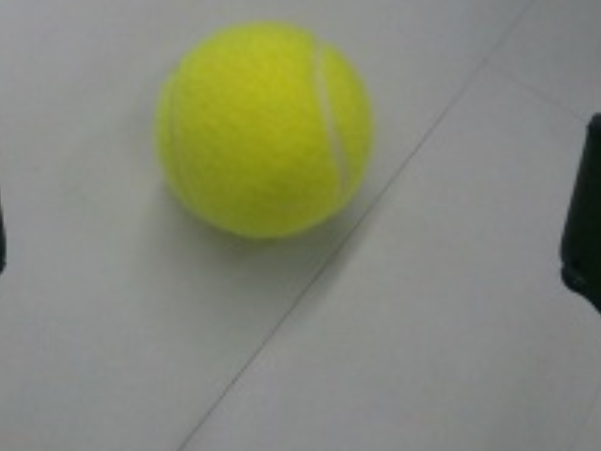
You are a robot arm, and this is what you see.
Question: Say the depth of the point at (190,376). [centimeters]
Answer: about 20cm

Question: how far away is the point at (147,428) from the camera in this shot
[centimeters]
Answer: about 19cm

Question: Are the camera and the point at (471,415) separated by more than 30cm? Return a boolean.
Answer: false

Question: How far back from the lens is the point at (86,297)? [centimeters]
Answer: about 21cm

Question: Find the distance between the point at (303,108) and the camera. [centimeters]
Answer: about 18cm

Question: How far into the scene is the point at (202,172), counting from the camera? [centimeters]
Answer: about 18cm

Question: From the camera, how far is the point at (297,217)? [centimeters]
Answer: about 19cm

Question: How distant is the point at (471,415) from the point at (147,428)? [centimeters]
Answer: about 10cm

